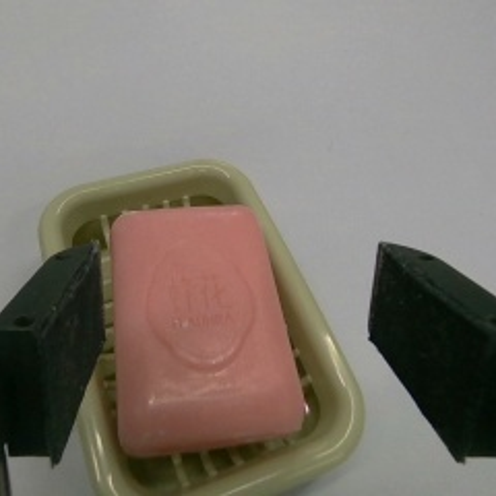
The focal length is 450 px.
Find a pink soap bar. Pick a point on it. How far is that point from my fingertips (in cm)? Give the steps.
Where the fingertips would meet: at (228, 278), depth ≈ 11.4 cm
Pink soap bar: at (209, 391), depth ≈ 12.5 cm
Forward = object depth − fingertip depth = 12.5 − 11.4 = 1.1 cm
Right of the fingertips ≈ -0.4 cm
Down from the fingertips ≈ 3.2 cm
Distance = √(forward² + right² + down²) = √(1.1² + (-0.4)² + 3.2²) = 3.4 cm
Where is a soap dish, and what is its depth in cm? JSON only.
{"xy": [261, 468], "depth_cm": 12.9}
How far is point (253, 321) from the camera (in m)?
0.135
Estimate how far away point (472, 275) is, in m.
0.202
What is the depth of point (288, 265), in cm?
16.3
